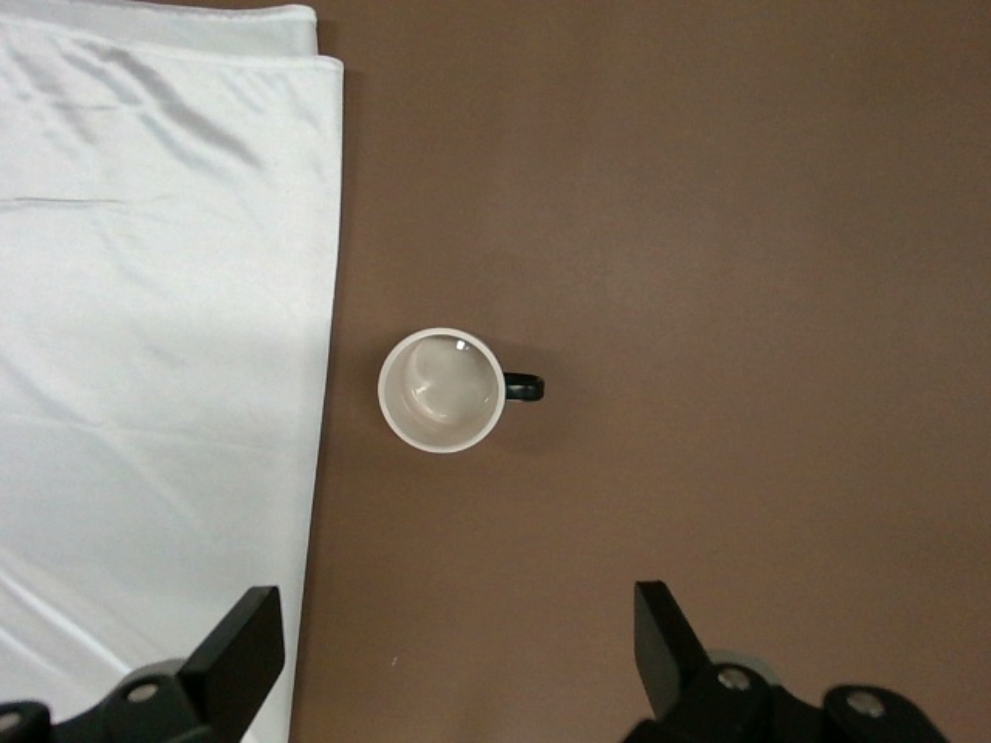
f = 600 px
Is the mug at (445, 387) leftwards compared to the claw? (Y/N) Y
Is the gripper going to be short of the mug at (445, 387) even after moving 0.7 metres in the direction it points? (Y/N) N
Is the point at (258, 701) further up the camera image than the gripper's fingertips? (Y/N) N
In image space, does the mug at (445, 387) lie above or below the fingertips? above
